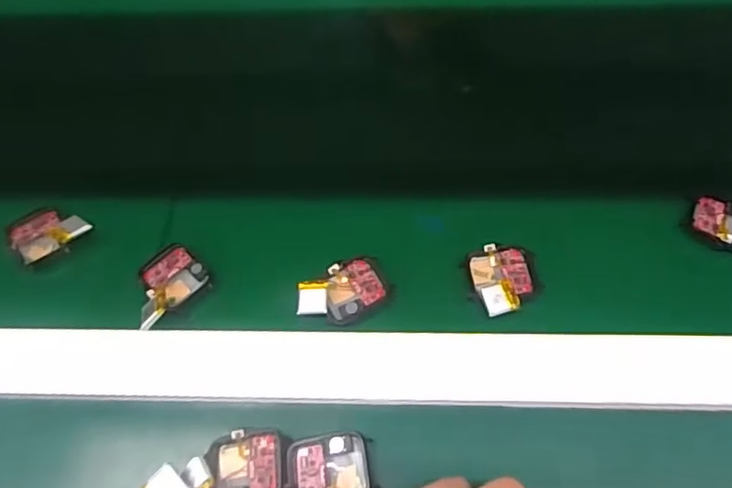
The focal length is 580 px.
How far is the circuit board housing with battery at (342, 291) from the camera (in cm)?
36.8
